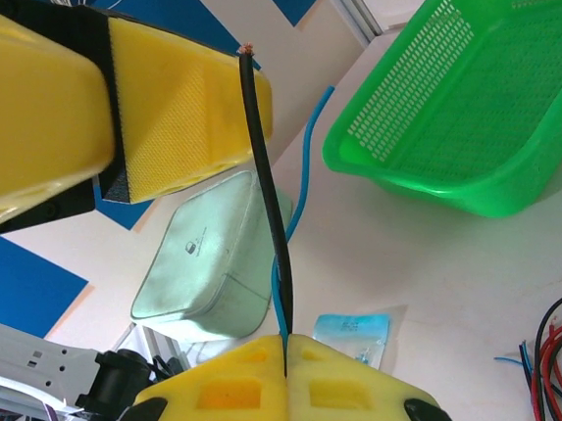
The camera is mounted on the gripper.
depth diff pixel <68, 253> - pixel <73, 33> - 58.1 cm
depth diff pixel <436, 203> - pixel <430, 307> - 6.6 cm
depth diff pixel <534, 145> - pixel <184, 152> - 17.4 cm
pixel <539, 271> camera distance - 32.5 cm
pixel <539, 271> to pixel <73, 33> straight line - 36.7 cm
